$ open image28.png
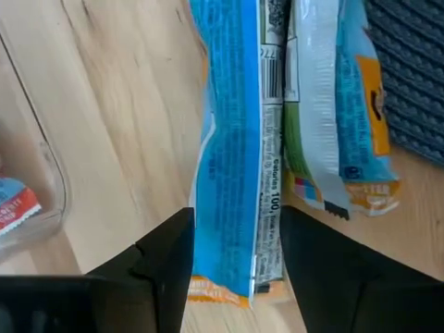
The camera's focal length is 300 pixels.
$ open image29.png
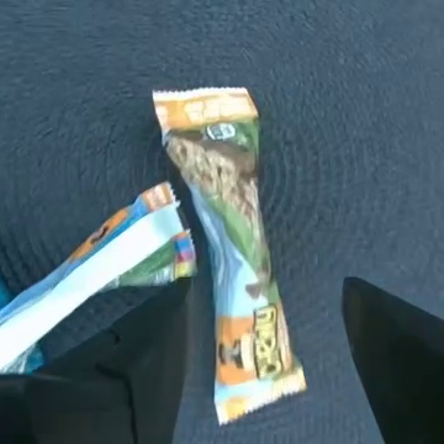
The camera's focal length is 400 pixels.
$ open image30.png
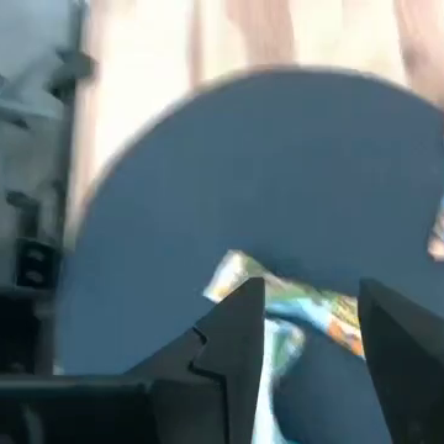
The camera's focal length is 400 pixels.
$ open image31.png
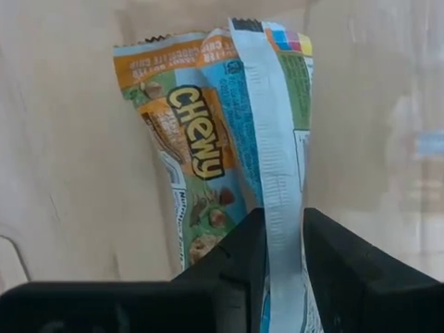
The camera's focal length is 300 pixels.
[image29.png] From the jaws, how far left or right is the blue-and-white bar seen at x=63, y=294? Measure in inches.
Probably 3 in to the left.

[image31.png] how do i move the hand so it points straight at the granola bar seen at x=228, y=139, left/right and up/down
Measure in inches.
Correction is 1 in to the left and 1 in up.

